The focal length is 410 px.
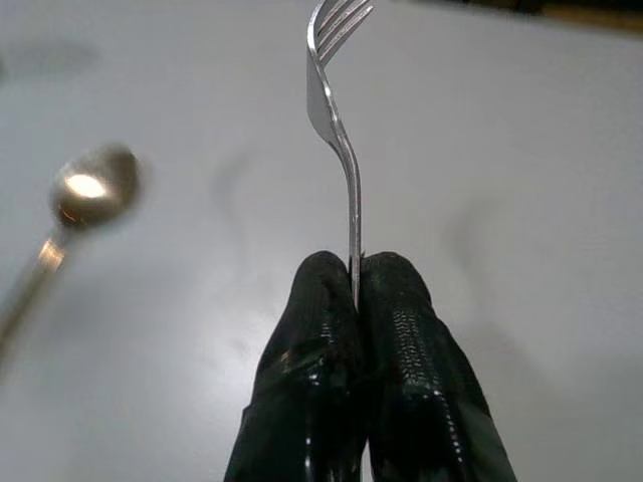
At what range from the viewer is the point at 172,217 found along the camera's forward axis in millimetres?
211

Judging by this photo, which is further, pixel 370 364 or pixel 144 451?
pixel 144 451

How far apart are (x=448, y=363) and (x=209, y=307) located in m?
0.133

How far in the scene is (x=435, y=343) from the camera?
0.209 feet

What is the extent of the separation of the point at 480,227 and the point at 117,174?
7.98 inches

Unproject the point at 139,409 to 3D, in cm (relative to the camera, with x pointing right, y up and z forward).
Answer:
(-6.4, -6.1, 14.5)

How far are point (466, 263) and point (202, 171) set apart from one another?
0.155 m

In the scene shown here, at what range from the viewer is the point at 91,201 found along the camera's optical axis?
0.208 meters

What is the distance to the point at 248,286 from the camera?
18.7cm

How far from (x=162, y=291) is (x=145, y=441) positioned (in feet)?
0.206

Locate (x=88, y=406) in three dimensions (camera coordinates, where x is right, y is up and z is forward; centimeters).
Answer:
(-8.1, -5.9, 14.5)

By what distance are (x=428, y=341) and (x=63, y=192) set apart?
0.664ft

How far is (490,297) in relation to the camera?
19.2 cm

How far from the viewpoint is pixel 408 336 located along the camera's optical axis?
65 millimetres

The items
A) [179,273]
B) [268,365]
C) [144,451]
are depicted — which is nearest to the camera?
[268,365]

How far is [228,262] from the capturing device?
0.195 m

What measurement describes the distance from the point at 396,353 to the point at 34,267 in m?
0.184

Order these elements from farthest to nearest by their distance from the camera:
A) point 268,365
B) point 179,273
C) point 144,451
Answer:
point 179,273 → point 144,451 → point 268,365

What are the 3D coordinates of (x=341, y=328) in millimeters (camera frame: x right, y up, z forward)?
(3, -15, 66)

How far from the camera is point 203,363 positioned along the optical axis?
0.522ft

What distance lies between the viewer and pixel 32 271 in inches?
7.17

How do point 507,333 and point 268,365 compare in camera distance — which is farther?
point 507,333

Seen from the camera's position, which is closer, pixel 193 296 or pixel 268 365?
pixel 268 365
